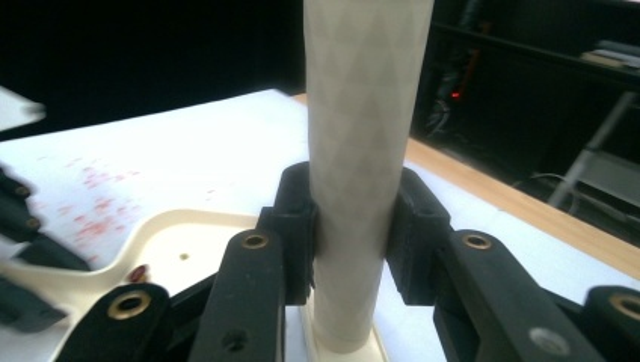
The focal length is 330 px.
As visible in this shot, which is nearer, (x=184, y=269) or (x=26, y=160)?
(x=184, y=269)

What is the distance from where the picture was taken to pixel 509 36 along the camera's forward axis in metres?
1.620

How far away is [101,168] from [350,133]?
1.123ft

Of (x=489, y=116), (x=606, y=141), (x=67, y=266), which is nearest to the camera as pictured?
(x=67, y=266)

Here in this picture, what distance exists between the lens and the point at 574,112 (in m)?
1.347

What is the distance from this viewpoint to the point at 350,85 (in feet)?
0.209

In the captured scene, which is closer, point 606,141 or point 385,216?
point 385,216

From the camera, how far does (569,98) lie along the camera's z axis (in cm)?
135.4

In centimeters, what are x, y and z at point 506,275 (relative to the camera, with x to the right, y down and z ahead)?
(3.5, 1.8, 6.0)

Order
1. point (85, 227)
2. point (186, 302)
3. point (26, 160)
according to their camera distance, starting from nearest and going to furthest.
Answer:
point (186, 302), point (85, 227), point (26, 160)

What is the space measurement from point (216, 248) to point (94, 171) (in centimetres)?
16.4

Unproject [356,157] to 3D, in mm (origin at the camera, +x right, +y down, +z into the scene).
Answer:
(8, -5, 73)

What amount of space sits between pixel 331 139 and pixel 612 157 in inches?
64.85

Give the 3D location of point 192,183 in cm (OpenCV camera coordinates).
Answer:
(-12.6, 0.2, 32.5)

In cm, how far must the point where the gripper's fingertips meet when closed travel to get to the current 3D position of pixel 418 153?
39.5

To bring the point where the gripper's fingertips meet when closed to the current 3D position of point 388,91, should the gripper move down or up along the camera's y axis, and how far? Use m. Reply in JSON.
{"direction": "up", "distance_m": 0.024}

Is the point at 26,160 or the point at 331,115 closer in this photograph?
the point at 331,115

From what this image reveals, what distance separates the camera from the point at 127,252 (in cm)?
22.5

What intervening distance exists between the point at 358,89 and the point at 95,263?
0.253 metres

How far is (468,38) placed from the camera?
993 millimetres

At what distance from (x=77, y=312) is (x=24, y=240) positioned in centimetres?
5.4

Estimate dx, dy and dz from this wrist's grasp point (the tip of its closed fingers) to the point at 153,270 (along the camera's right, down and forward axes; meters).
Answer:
(-0.129, 0.059, 0.123)

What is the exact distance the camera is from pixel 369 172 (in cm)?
7.5

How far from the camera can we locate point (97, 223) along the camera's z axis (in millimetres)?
266

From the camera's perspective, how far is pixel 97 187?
0.301m

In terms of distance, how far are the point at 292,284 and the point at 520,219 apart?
14.89 inches

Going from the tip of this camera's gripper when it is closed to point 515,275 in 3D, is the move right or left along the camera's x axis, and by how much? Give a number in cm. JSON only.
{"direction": "right", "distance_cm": 2.8}
